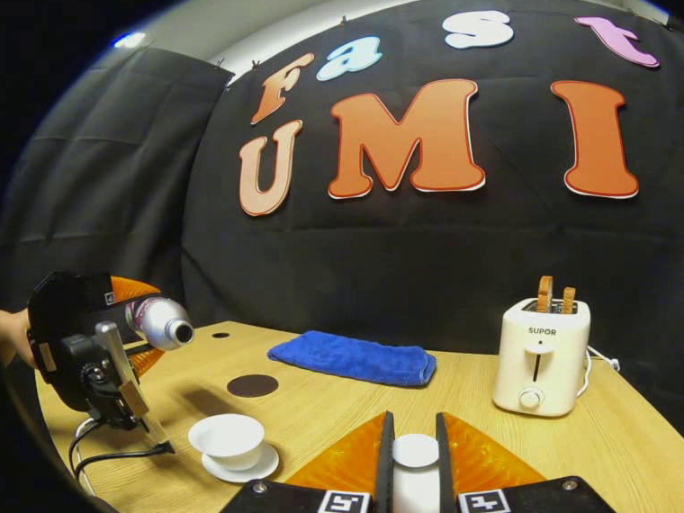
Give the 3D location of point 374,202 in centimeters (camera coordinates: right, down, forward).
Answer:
(6.8, -13.7, 62.4)

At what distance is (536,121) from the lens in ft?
1.290

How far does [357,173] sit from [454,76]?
0.345 metres

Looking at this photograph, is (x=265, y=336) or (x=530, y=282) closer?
(x=530, y=282)

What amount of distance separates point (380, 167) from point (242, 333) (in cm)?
65.1

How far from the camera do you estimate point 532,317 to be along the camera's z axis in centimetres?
27.9

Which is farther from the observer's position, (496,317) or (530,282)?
(496,317)

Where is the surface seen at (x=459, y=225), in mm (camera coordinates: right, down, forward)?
(221, -72, 514)

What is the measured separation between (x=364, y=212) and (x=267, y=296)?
41.7 centimetres

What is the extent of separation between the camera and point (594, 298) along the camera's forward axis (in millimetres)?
364

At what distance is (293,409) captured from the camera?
0.379 m

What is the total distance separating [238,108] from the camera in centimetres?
103.5

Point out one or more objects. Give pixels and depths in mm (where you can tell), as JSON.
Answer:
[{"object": "open teacup", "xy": [226, 436], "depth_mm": 217}, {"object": "tabletop", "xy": [625, 450], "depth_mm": 116}, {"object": "water bottle", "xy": [161, 319]}, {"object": "white teacup lid", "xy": [416, 452]}]

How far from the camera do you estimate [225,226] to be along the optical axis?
97.2 centimetres

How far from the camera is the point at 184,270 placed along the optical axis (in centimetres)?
112.3

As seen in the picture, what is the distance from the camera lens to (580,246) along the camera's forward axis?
0.376m

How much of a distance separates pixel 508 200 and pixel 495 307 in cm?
23.8

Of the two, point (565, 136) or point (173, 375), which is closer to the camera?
point (565, 136)
